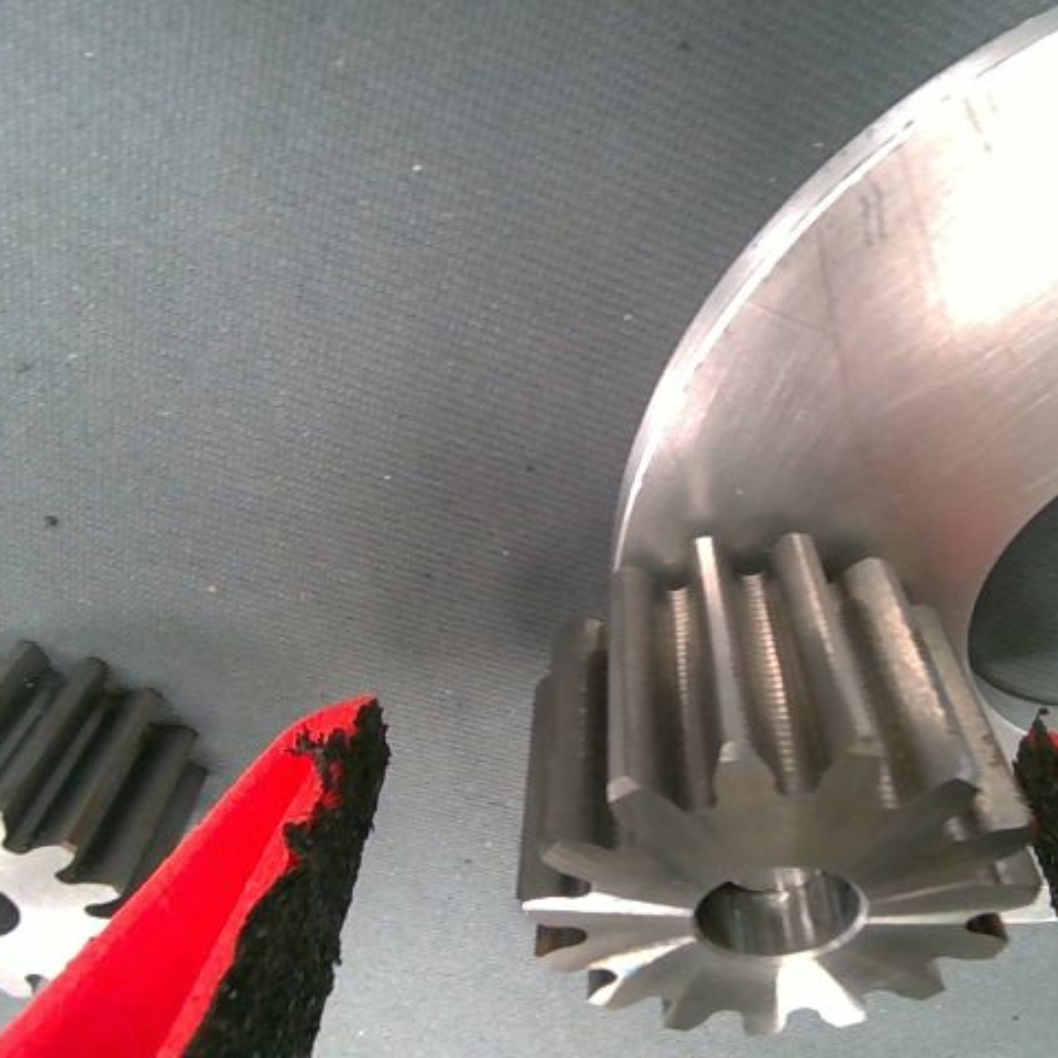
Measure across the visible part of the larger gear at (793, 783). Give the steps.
Real size ≈ 4.5 cm
Endpoints: (529, 791), (1009, 778)
Apparent size = √((1009 − 529)² + (791 − 778)²) = 480 px
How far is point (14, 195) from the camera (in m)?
0.081
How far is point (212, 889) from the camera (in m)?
0.067
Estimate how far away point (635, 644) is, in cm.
8.5
